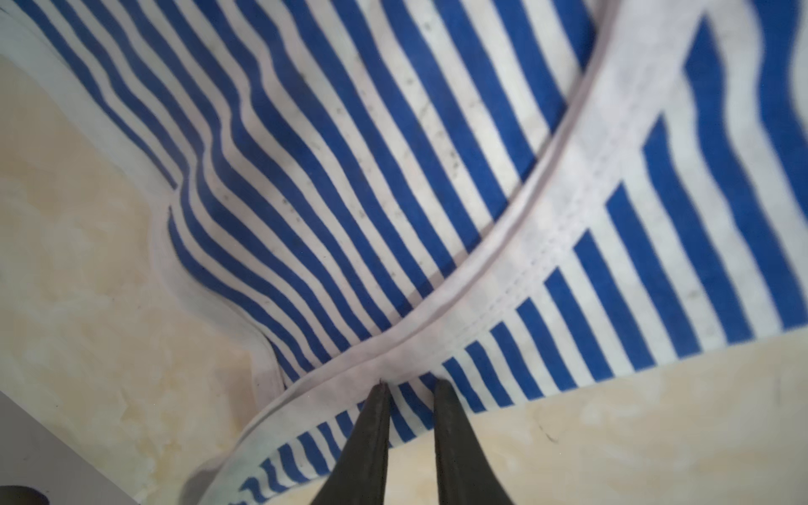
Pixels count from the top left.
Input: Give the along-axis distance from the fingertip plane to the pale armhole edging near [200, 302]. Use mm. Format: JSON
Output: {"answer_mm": 24}
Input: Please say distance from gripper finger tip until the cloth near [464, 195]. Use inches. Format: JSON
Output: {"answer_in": 2.7}
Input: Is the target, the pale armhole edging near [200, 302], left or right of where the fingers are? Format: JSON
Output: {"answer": "left"}
